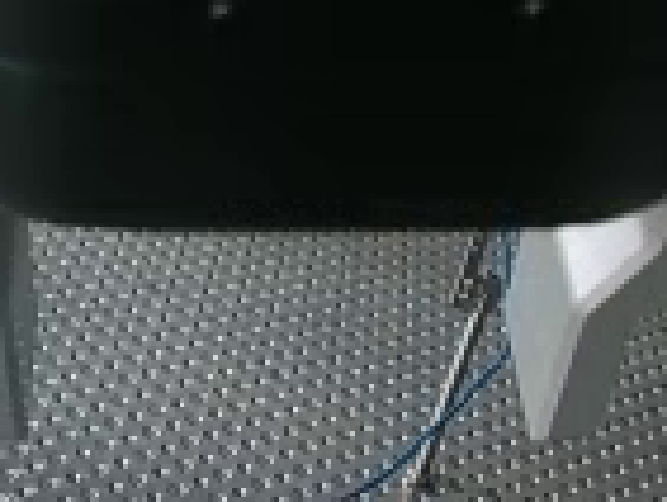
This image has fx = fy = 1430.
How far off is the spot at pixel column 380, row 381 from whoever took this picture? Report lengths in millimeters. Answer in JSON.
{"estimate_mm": 815}

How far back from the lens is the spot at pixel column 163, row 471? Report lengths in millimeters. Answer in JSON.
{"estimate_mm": 694}

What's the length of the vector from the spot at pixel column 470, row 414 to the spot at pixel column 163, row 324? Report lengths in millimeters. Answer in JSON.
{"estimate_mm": 179}

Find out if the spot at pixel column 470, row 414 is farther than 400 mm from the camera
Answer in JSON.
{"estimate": true}

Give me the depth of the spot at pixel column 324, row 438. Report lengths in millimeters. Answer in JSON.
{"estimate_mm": 753}

